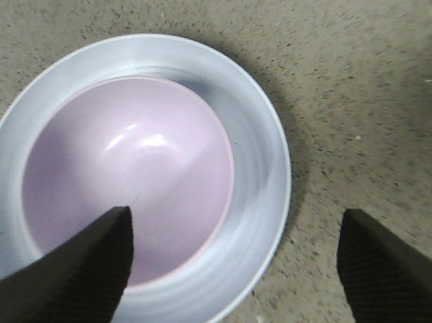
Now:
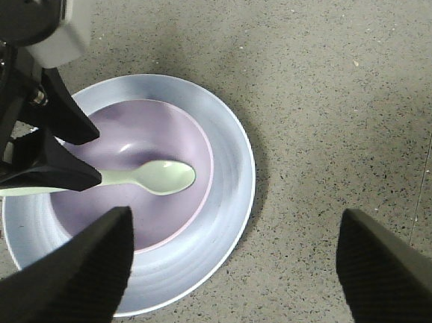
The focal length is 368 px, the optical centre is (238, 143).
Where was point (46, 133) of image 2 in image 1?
moved
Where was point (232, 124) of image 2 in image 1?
[260, 104]
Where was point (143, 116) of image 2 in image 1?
[141, 96]
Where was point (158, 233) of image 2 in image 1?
[164, 255]
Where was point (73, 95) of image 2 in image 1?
[55, 64]
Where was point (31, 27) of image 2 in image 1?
moved
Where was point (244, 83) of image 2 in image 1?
[276, 43]
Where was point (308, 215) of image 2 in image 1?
hidden
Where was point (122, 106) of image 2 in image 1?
[113, 84]
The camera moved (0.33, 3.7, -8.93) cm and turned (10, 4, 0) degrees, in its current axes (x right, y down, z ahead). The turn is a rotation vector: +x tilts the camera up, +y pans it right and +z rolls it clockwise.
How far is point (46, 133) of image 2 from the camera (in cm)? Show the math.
In image 1: it moved, so can't triangulate
Depth ≈ 21.5 cm
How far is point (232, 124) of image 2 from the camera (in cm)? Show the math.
In image 1: (260, 104)
Lens distortion: small
With the camera's turn undone = (260, 104) rotated by (-10, -4, 0) degrees = (234, 168)
Disparity in y = 168 - 124 = 44 px
Pixels from centre = 168 - 143 = 25 px
Depth = (focal length × move down - pixels from centre × move ahead) / disparity = (368 × 3.7 - 25 × (-8.93)) / 44 = (1361.6 - (-223.25)) / 44 = 1584.85 / 44 = 36.0 cm
